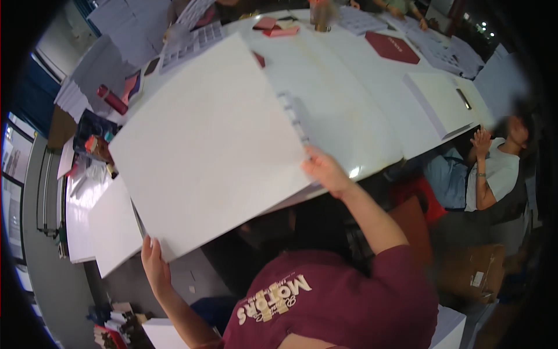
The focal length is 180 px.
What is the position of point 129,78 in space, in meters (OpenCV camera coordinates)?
(-1.016, -0.699, 0.762)

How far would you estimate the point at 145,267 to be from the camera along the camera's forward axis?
28.8 centimetres

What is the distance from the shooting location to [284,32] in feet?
2.376

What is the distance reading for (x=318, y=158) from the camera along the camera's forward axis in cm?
34.8

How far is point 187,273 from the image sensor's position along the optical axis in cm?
113.3

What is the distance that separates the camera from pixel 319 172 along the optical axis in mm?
342

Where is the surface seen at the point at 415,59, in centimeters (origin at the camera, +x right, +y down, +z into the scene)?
(81.1, -69.8, 62.0)

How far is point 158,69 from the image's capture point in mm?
753

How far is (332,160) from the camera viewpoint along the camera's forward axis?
343 mm

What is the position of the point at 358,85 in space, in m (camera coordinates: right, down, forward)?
(0.333, -0.384, 0.607)

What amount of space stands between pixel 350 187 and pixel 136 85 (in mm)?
1277

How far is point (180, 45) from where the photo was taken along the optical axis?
0.772 m

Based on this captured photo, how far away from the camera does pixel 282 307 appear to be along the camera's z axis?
22.3 cm
